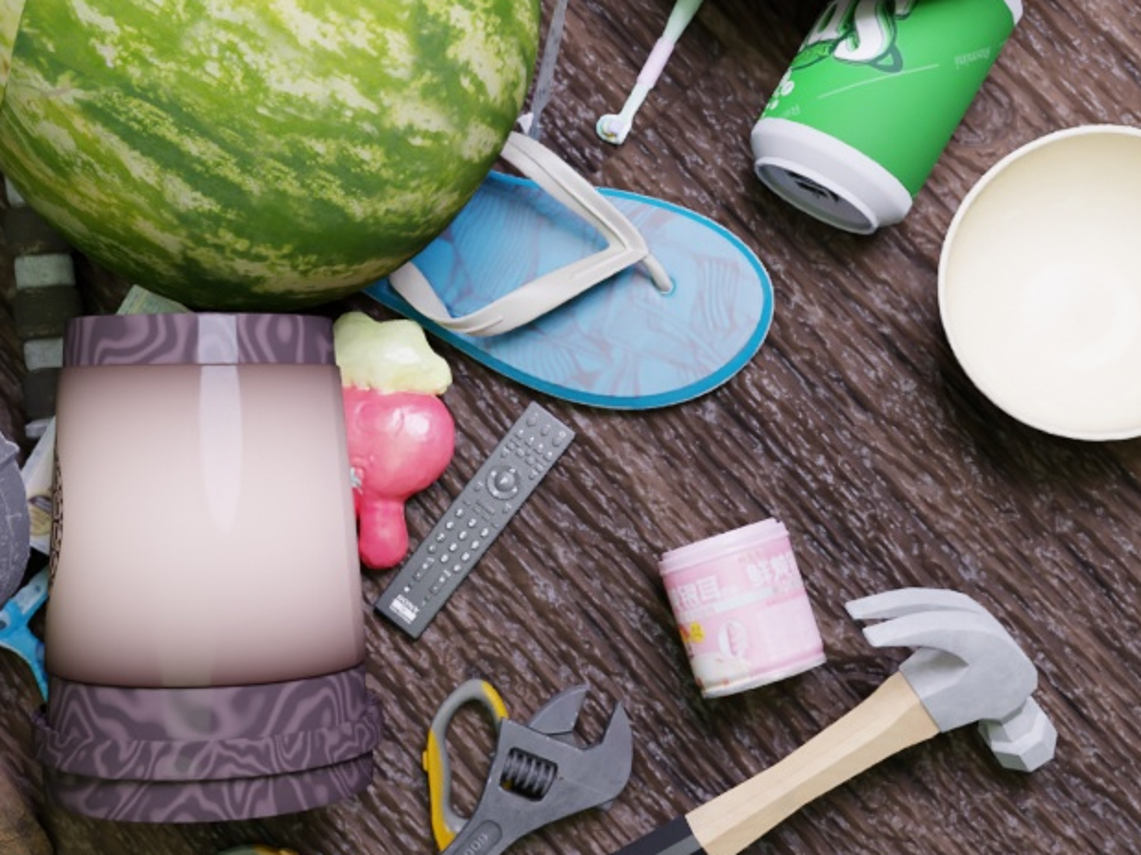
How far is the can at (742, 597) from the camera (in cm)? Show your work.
Edge pixels: (718, 534), (766, 685)
Actual size across the view: about 8.0 cm
Size in pixels = sqrt((766 - 718)^2 + (685 - 534)^2) = 158 px
Focal length: about 1690 px
Distance from the camera = focal length * actual size / size in pixels = 1690 * 8.0 / 158 = 85.6 cm
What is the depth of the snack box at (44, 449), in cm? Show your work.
Edge pixels: (170, 299), (30, 546)
Actual size across the view: about 15.0 cm
Size in pixels = sqrt((170 - 30)^2 + (546 - 299)^2) = 284 px
Distance from the camera = focal length * actual size / size in pixels = 1690 * 15.0 / 284 = 89.3 cm
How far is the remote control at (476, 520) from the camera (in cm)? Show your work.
Edge pixels: (555, 416), (393, 623)
Actual size across the view: about 14.0 cm
Size in pixels = sqrt((555 - 393)^2 + (623 - 416)^2) = 263 px
Distance from the camera = focal length * actual size / size in pixels = 1690 * 14.0 / 263 = 90.0 cm
